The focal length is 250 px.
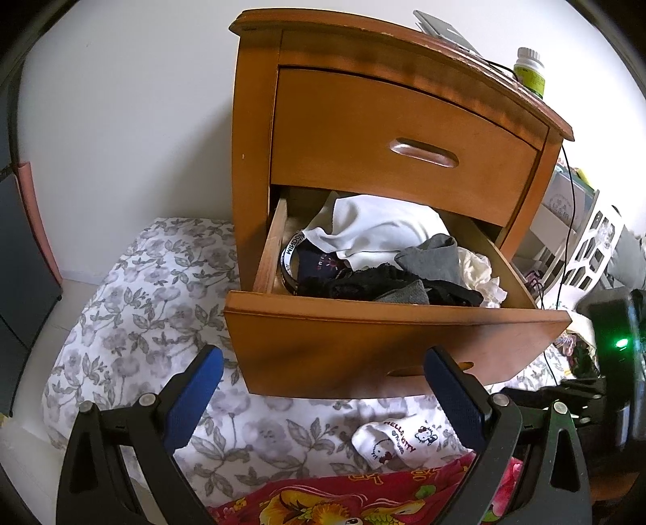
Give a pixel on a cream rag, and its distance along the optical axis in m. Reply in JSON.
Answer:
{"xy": [481, 275], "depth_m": 0.303}

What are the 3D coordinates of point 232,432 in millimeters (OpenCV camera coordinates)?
(-135, 234, 303)

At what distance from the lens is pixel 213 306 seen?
0.475 meters

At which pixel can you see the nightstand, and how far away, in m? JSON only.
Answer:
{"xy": [362, 133], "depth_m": 0.251}

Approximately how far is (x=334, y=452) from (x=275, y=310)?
0.287 metres

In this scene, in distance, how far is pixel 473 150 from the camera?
25.2cm

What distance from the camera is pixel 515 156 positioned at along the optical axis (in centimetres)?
24.6

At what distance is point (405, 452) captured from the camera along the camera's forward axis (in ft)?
0.945

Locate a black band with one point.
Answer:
[287,255]

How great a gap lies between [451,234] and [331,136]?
0.349 m

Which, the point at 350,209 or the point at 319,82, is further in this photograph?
the point at 350,209

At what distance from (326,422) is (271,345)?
0.244 m

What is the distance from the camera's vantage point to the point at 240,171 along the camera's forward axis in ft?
0.895

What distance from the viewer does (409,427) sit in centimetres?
31.4

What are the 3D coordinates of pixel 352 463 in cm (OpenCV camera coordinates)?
(4.5, 27.7, 29.2)

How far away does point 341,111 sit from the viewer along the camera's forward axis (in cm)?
23.3

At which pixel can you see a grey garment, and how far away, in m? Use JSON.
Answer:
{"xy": [431, 254], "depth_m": 0.254}

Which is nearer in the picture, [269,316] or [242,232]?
[269,316]

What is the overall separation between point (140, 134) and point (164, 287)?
507 millimetres

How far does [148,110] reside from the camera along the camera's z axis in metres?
0.469

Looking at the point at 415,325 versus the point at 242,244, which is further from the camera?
the point at 242,244

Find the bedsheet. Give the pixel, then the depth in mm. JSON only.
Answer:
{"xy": [133, 307], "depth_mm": 430}

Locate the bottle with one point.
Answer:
(530, 74)
